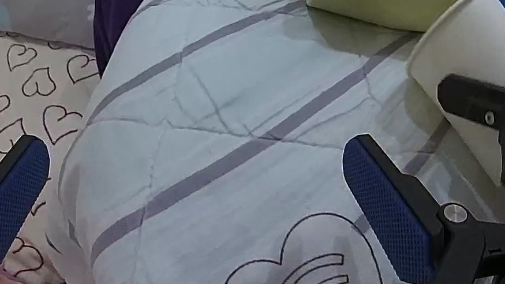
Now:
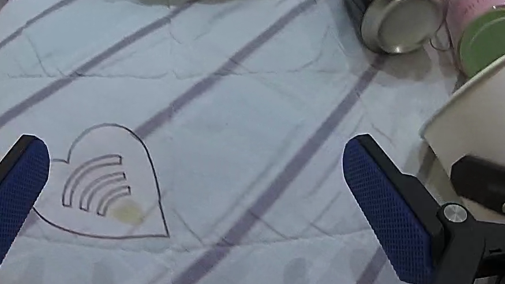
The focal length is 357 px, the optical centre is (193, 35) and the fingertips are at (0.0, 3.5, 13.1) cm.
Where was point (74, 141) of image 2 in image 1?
[286, 235]
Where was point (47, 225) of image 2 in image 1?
out of view
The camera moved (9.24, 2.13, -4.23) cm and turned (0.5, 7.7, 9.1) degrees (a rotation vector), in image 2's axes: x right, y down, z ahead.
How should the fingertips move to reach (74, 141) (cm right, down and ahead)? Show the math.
In image 1: (286, 235)
Lens distortion: too large to triangulate
Estimated depth ≈ 17.0 cm
Right of the camera ≈ -6.1 cm
Down from the camera ≈ 5.5 cm
From the fingertips = (right, down, depth) − fingertips = (-6.1, 5.5, 17.0) − (0.0, 3.5, 13.1) = (-6.1, 2.0, 3.9) cm
Is that point where the fingertips would close? no
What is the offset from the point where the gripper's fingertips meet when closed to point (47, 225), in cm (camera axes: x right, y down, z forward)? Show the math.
In image 1: out of view, so can't triangulate
Estimated depth ≈ 13.6 cm
Right of the camera ≈ -6.7 cm
Down from the camera ≈ 8.7 cm
From the fingertips = (right, down, depth) − fingertips = (-6.7, 8.7, 13.6) − (0.0, 3.5, 13.1) = (-6.7, 5.2, 0.5) cm
Is that point where the fingertips would close? no
